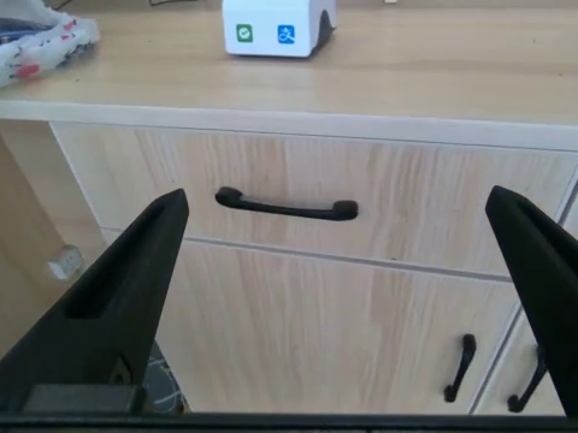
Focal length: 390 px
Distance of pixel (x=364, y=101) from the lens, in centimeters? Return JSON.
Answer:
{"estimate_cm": 32.7}
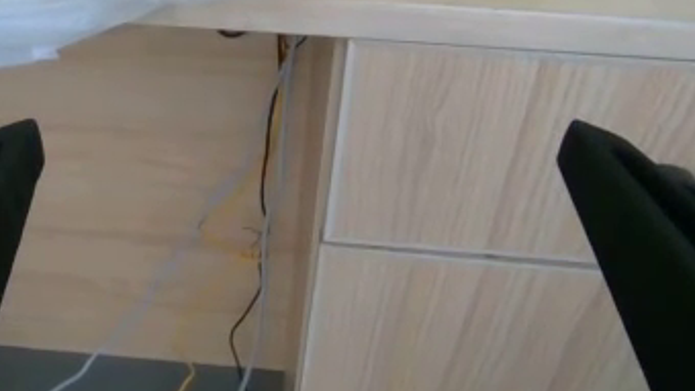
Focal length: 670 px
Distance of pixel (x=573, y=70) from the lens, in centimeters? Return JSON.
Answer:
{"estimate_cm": 32.9}
